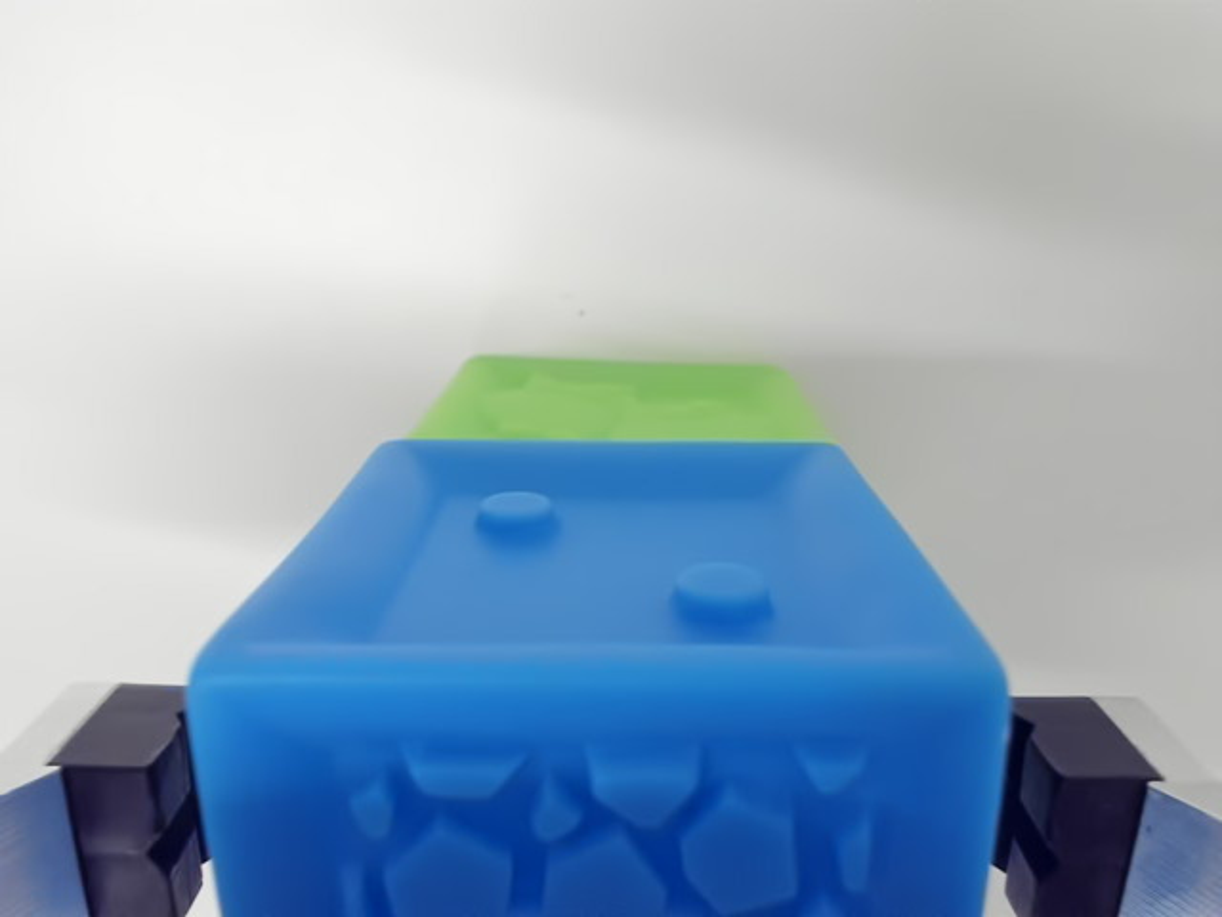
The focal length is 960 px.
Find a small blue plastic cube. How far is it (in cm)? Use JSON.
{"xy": [548, 679], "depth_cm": 6.9}
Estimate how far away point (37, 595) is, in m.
0.176
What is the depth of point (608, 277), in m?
0.159
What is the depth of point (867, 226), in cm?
15.7
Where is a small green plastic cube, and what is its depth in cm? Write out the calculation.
Location: (503, 396)
Opposite edges: (442, 397), (805, 400)
Size in the image = √((805 − 442)² + (400 − 397)²) = 363 px
True size ≈ 5.5 cm
Depth = focal length × true size / size in the image = 960 × 5.5 / 363 = 14.5 cm
